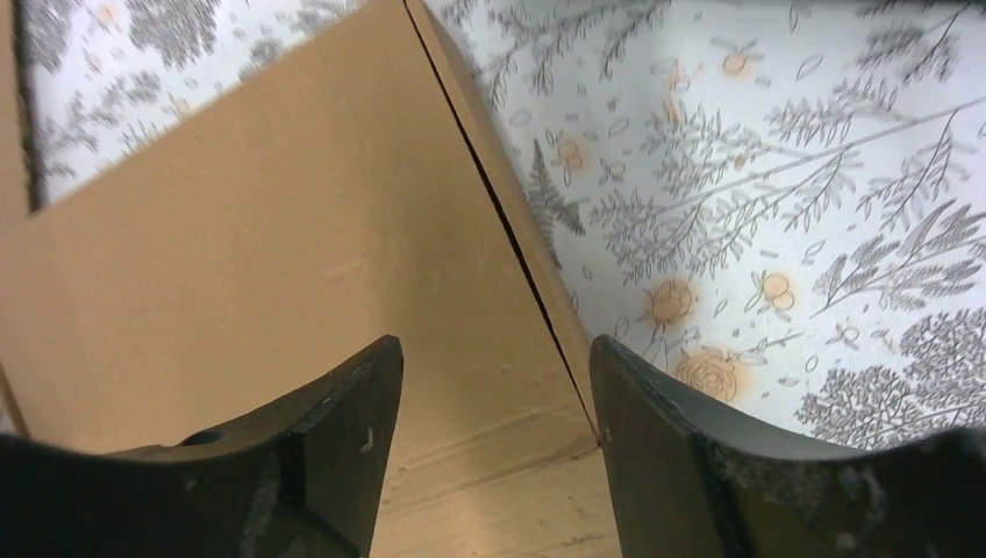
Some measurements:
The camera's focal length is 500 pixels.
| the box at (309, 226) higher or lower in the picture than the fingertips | Higher |
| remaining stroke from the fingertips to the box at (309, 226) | 6.1 centimetres |
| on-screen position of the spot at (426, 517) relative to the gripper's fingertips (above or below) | Below |
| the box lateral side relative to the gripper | Left |
